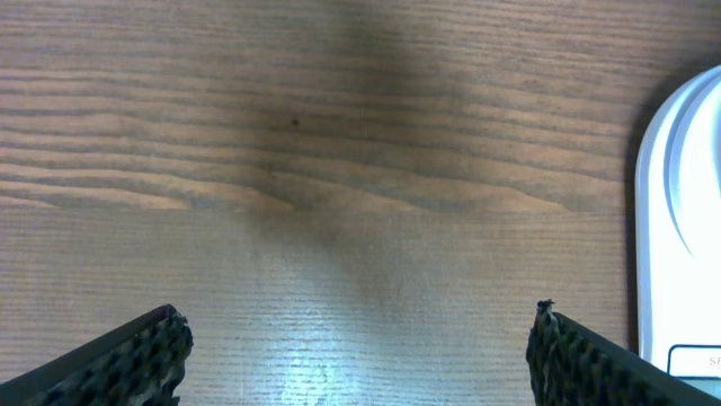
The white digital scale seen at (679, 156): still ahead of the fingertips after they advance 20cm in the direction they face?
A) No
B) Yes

A

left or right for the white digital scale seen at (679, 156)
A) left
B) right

B

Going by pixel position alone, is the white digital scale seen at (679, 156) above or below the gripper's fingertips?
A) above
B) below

A

